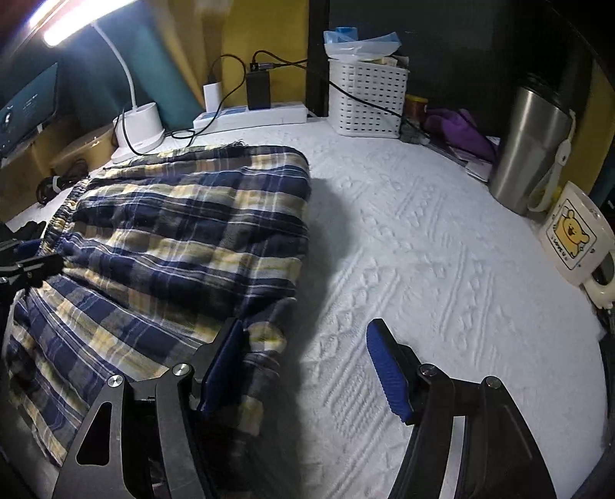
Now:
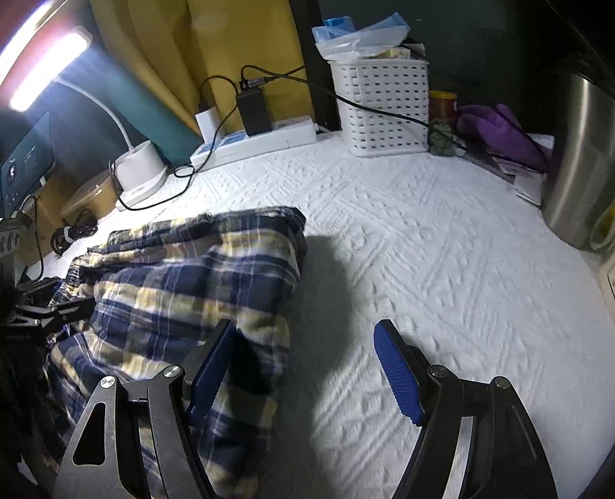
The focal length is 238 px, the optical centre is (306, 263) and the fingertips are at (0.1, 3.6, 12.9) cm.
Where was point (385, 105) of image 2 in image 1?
[370, 98]
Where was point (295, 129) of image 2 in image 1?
[290, 110]
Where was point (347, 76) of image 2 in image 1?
[345, 72]
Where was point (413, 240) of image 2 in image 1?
[387, 187]
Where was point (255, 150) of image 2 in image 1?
[253, 122]
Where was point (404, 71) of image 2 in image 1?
[390, 75]
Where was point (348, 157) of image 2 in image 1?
[334, 135]
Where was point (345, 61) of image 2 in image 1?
[346, 61]
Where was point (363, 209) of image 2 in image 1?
[348, 167]
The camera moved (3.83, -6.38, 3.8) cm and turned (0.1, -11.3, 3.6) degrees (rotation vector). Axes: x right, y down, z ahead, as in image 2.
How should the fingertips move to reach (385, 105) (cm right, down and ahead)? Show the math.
In image 1: (370, 98)
Lens distortion: large, but it mostly cancels out here
Without the rotation = (370, 98) rotated by (-0.1, 11.3, -3.6) degrees = (412, 81)
Parallax in x = 412 − 385 = 27 px
Pixels from centre = 412 − 306 = 106 px
Depth = (focal length × move right − pixels from centre × move ahead) ÷ parallax = (238 × 3.83 − 106 × 3.8) ÷ 27 = (911.54 − 402.8) ÷ 27 = 508.74 ÷ 27 = 18.8 cm
Right of the camera ≈ 7.9 cm
Down from the camera ≈ -15.7 cm
From the fingertips = (right, down, depth) − fingertips = (7.9, -15.7, 18.8) − (0.1, 3.6, 12.9) = (7.8, -19.3, 5.9) cm
Would closing now pinch that exact spot? no
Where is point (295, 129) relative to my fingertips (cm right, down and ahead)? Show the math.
In image 1: (290, 110)
Lens distortion: too large to triangulate
Depth by eye ≈ 28.5 cm
Right of the camera ≈ -1.5 cm
Down from the camera ≈ -18.1 cm
From the fingertips = (right, down, depth) − fingertips = (-1.5, -18.1, 28.5) − (0.1, 3.6, 12.9) = (-1.6, -21.7, 15.6) cm
Would closing now pinch that exact spot? no
